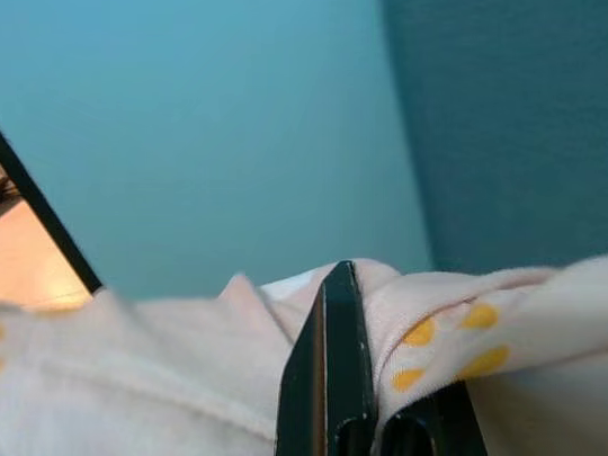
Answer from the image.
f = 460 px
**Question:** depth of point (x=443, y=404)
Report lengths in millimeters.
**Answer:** approx. 68 millimeters

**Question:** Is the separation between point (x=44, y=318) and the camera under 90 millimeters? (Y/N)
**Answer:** N

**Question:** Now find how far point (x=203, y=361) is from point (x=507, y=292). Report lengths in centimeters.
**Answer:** approx. 6.8 centimeters

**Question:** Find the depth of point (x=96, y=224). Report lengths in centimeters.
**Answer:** approx. 44.5 centimeters

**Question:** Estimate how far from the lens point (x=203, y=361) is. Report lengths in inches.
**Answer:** approx. 4.2 inches

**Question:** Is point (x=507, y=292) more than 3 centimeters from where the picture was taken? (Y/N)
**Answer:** Y

